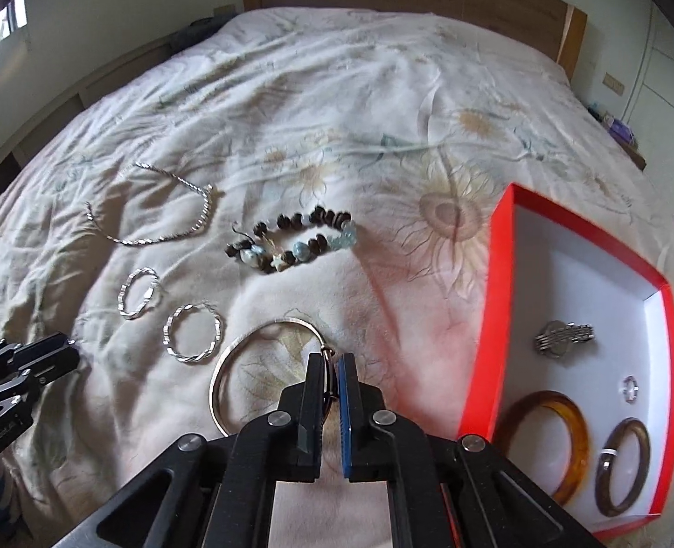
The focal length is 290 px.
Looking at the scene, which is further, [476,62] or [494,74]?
[476,62]

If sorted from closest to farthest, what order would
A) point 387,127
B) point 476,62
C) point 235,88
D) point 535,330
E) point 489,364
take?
point 489,364
point 535,330
point 387,127
point 235,88
point 476,62

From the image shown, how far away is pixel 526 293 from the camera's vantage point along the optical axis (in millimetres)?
158

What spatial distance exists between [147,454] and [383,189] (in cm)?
23.5

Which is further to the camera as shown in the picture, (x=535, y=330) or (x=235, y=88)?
(x=235, y=88)

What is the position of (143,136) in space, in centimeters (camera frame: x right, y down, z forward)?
(-25.7, -18.9, 29.0)

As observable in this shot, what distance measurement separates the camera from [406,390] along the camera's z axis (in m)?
0.138

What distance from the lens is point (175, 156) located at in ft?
0.743

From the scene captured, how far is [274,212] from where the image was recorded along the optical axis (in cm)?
20.6

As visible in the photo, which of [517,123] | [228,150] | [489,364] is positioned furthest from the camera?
[517,123]

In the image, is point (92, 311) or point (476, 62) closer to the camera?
point (92, 311)

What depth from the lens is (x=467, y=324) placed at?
6.13 inches

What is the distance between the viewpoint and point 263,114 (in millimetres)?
287

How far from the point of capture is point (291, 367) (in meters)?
0.139

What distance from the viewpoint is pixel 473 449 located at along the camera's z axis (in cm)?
6.1

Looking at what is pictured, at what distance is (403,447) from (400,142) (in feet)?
0.871

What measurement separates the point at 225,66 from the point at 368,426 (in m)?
0.666

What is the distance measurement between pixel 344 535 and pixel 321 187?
22.3 centimetres

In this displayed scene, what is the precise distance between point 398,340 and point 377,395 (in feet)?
0.198

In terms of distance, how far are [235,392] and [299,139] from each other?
0.229m

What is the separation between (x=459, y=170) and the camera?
0.230 metres

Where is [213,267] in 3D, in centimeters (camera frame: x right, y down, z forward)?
(-8.2, -0.5, 18.1)

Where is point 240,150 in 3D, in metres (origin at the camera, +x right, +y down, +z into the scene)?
(-0.091, -0.119, 0.247)
